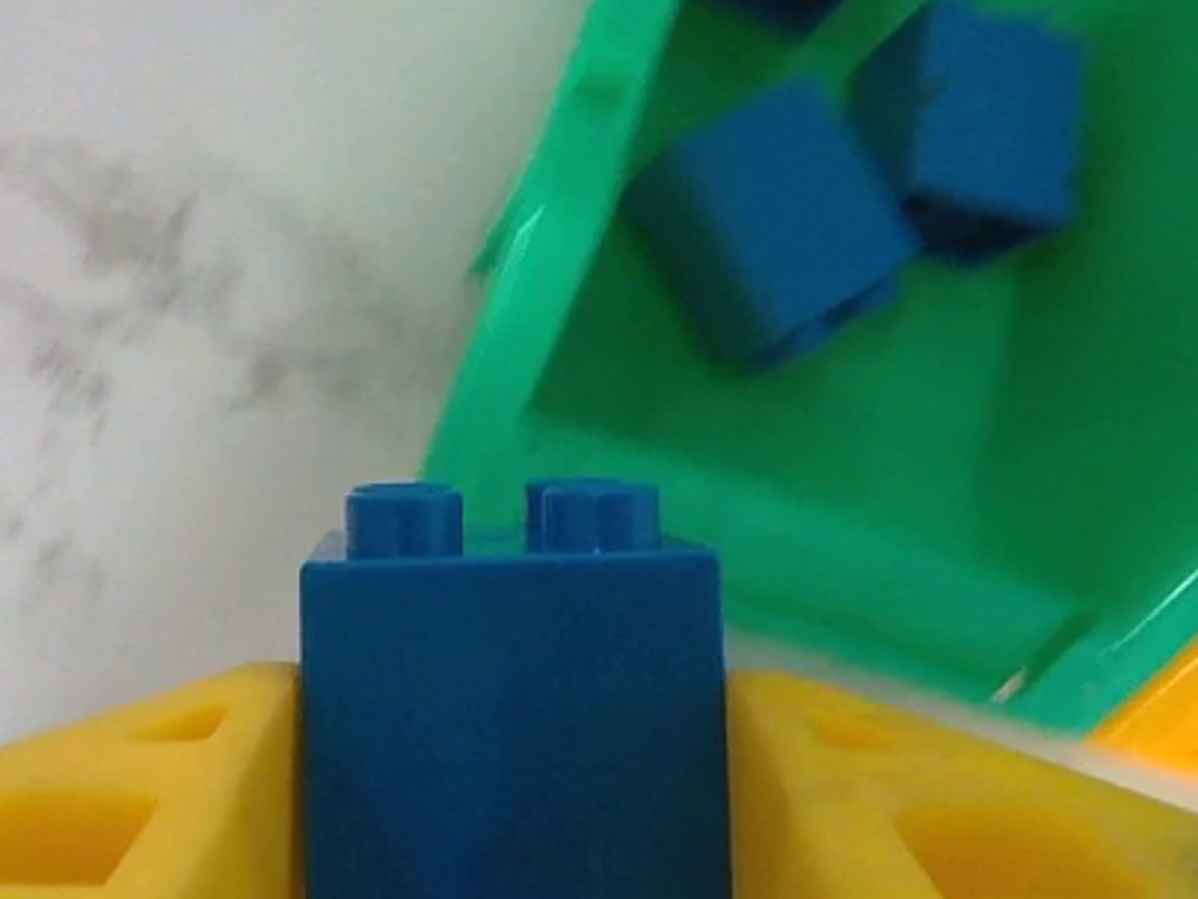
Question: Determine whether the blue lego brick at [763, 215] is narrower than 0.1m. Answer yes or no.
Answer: yes

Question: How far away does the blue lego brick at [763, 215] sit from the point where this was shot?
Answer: 0.196m

